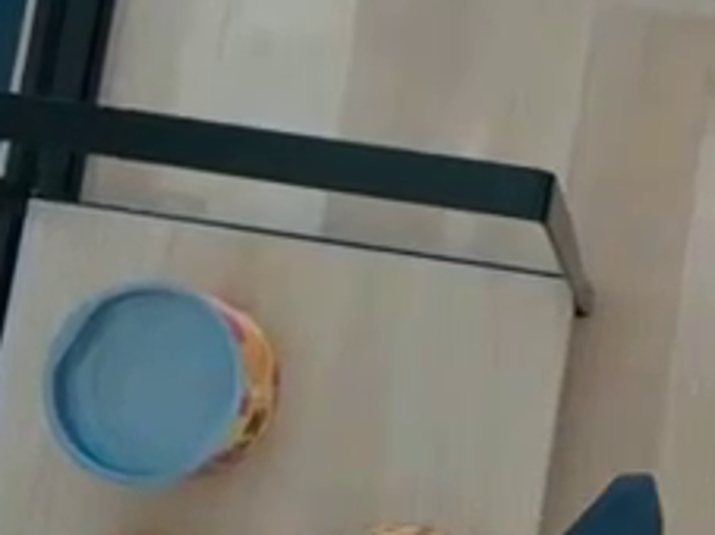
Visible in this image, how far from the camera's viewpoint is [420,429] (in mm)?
345

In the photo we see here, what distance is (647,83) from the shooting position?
38.7cm

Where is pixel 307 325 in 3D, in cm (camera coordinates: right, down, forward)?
(-1.5, 2.0, 36.1)

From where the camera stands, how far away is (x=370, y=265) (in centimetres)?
35.8

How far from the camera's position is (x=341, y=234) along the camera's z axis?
41.1 cm

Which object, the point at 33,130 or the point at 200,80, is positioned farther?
the point at 200,80

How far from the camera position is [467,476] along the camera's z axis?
1.112 feet

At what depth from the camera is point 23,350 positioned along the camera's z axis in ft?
1.27

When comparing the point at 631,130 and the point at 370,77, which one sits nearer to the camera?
the point at 631,130

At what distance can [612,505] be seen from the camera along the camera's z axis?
91 millimetres

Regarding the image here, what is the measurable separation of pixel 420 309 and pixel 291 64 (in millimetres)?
129

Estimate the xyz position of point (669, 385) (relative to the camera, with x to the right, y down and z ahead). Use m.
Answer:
(0.116, 0.044, 0.367)

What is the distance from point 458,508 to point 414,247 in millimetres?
110

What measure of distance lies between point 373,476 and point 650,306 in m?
0.12

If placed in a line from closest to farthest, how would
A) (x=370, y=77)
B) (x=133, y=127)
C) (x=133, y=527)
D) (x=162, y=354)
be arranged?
(x=133, y=127) < (x=162, y=354) < (x=133, y=527) < (x=370, y=77)

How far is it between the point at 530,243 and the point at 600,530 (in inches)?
12.19

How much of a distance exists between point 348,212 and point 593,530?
32.9 cm

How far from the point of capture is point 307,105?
0.42 metres

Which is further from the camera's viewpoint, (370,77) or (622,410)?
(370,77)

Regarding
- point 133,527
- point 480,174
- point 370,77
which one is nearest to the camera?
point 480,174

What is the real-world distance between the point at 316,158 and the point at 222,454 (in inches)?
5.74

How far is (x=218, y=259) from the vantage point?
37.2 cm

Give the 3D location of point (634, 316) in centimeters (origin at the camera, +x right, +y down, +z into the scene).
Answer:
(10.4, 1.8, 37.5)
